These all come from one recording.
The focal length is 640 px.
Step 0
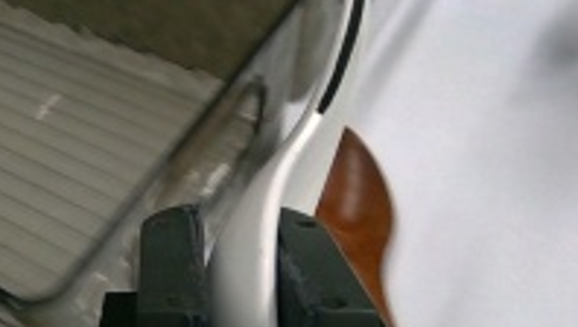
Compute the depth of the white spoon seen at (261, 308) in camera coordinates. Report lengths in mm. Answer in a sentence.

The estimated depth of the white spoon seen at (261, 308) from the camera is 87 millimetres.

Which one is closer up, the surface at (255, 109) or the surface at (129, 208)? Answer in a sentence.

Of the surface at (255, 109) and the surface at (129, 208), the lower depth value goes to the surface at (129, 208).

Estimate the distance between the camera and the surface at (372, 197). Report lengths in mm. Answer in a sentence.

The distance between the lens and the surface at (372, 197) is 249 millimetres.

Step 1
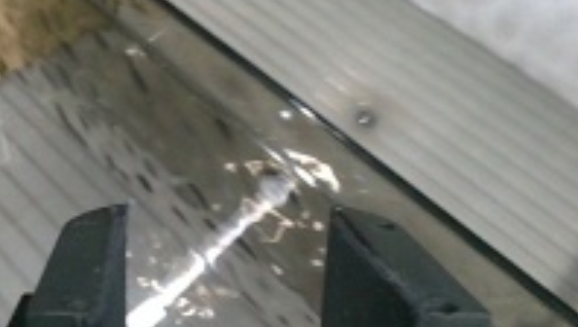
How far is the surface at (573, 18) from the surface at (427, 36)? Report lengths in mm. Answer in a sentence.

The surface at (573, 18) and the surface at (427, 36) sit about 55 millimetres from each other.

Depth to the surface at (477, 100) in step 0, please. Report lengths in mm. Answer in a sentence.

The estimated depth of the surface at (477, 100) in step 0 from the camera is 315 millimetres.

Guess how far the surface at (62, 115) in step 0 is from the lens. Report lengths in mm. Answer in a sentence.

The surface at (62, 115) in step 0 appears at a camera distance of 280 millimetres.

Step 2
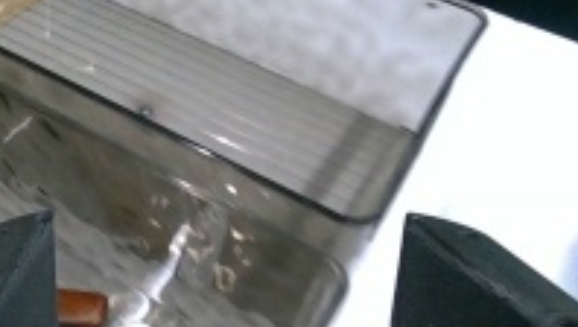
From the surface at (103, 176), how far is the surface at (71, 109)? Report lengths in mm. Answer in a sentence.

Taking depth into account, the surface at (103, 176) and the surface at (71, 109) are 26 millimetres apart.

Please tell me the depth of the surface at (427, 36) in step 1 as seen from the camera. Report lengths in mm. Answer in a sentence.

The camera sees the surface at (427, 36) in step 1 at a depth of 298 millimetres.

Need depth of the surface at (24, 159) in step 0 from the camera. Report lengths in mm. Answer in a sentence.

Along the camera's viewing axis, the surface at (24, 159) in step 0 is 261 millimetres out.

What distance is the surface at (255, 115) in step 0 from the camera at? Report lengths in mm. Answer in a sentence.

In camera coordinates, the surface at (255, 115) in step 0 has a depth of 232 millimetres.

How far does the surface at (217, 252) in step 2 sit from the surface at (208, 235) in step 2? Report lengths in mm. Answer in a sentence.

The real-world distance between the surface at (208, 235) in step 2 and the surface at (217, 252) in step 2 is approximately 8 millimetres.

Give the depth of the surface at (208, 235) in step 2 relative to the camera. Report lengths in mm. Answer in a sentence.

Seen from the camera, the surface at (208, 235) in step 2 lies at a depth of 214 millimetres.

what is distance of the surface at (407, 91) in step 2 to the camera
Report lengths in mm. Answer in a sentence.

The distance between the lens and the surface at (407, 91) in step 2 is 340 millimetres.

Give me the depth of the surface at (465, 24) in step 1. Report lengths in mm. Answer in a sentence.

The camera is separated from the surface at (465, 24) in step 1 by 302 millimetres.

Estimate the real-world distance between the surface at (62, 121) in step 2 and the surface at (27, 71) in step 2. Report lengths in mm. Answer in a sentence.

The distance of the surface at (62, 121) in step 2 from the surface at (27, 71) in step 2 is about 25 millimetres.

